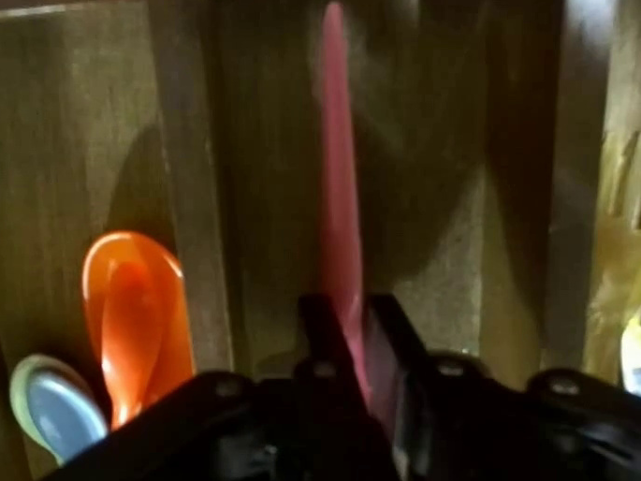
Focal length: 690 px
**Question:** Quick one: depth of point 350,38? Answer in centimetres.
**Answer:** 16.2

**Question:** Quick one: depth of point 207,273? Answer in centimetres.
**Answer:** 13.4

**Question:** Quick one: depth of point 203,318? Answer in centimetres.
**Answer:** 13.7

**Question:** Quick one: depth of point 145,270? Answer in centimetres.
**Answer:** 16.4

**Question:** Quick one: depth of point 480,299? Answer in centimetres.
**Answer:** 18.6

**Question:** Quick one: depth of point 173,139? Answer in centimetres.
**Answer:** 12.5

